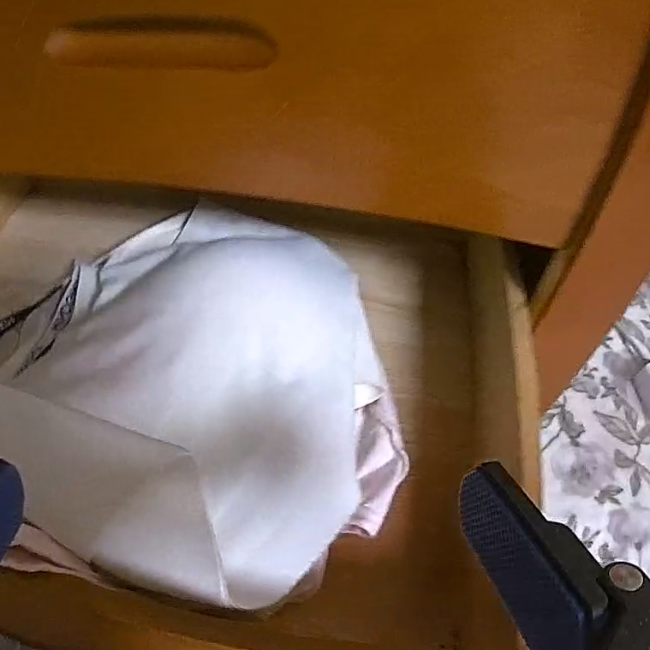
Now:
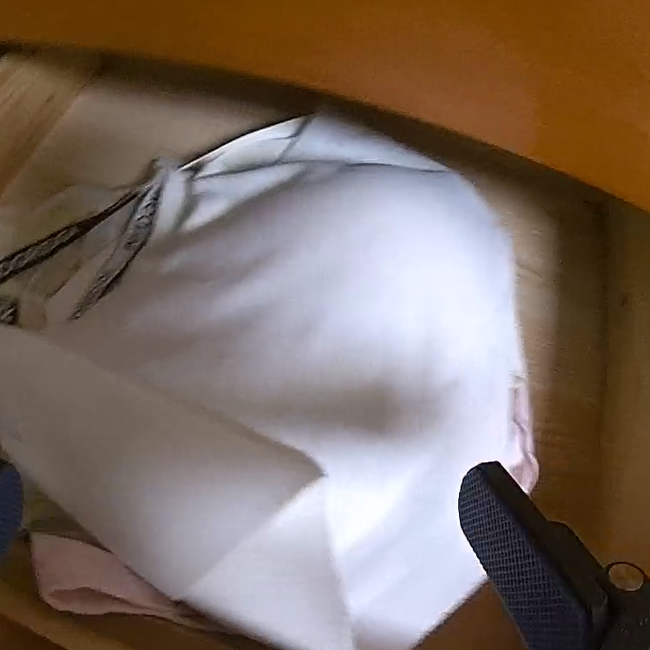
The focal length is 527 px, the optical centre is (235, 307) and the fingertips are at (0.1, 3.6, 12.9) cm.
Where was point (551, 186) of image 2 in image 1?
[408, 236]
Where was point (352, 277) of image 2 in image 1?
[210, 320]
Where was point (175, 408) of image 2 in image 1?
[86, 422]
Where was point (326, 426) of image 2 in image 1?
[195, 426]
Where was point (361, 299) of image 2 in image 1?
[217, 334]
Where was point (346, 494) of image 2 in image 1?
[218, 474]
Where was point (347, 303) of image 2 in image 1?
[206, 338]
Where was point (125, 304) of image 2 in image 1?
[51, 360]
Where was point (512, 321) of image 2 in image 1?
[366, 343]
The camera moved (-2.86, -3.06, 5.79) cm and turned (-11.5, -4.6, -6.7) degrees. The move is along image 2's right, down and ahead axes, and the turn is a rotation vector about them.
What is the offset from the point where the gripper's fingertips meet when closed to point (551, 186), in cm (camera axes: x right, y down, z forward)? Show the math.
Match in image 1: (408, 236)
Lens distortion: too large to triangulate
Depth ≈ 27.5 cm
Right of the camera ≈ 19.4 cm
Down from the camera ≈ -7.5 cm
From the fingertips = (right, down, depth) - fingertips = (19.4, -7.5, 27.5) - (0.1, 3.6, 12.9) = (19.3, -11.1, 14.6) cm
Between the fingers? no
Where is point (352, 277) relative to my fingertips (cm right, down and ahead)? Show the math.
Match in image 1: (210, 320)
Lens distortion: small
Without the rotation = (210, 320) rotated by (11.5, 4.6, 6.7) degrees = (257, 213)
Parallax in x = 257 - 352 = -95 px
Pixels from centre = 257 - 235 = 22 px
Depth = (focal length · move right - pixels from centre · move ahead) / parallax = (527 · (-2.86) - 22 · 5.79) / (-95) = (-1507.22 - 127.38) / (-95) = -1634.6 / (-95) = 17.2 cm
Right of the camera = (x - centre x) · depth / focal length = (352 - 235) · 17.2 / 527 = 3.8 cm
Down from the camera = (y - centre y) · depth / focal length = (277 - 307) · 17.2 / 527 = -1.0 cm
From the fingertips = (right, down, depth) - fingertips = (3.8, -1.0, 17.2) - (0.1, 3.6, 12.9) = (3.7, -4.6, 4.3) cm
Between the fingers? no
